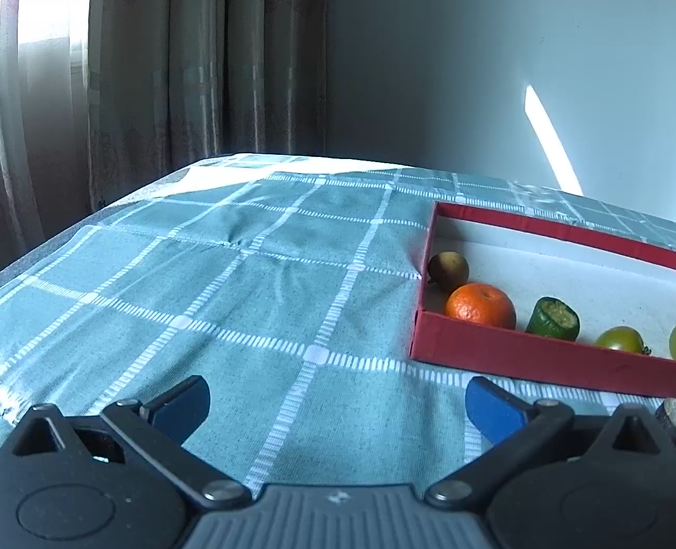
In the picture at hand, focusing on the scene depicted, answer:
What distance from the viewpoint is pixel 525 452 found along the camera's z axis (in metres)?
0.069

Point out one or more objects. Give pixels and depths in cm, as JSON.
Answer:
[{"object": "teal checked desk", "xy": [245, 289], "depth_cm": 27.3}]

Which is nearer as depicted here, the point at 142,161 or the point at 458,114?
the point at 142,161

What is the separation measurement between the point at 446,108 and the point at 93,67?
0.959 meters

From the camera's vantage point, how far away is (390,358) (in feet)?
0.696

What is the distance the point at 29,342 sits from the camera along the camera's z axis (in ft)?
0.651

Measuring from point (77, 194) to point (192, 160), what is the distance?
27.5 cm

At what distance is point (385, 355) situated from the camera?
0.215 m

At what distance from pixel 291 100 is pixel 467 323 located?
44.02 inches

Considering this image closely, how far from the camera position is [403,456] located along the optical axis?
156mm

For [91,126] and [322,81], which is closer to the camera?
[91,126]

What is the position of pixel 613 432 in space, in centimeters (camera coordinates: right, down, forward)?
(6.4, 3.6, 6.8)

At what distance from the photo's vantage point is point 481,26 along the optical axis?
0.913 metres

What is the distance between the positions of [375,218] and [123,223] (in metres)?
0.270

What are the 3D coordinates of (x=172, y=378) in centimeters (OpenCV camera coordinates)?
(-8.8, 5.5, 18.9)

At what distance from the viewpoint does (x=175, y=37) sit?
0.680 m

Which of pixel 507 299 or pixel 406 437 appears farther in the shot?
pixel 507 299

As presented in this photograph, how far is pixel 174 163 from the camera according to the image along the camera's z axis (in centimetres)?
82.1
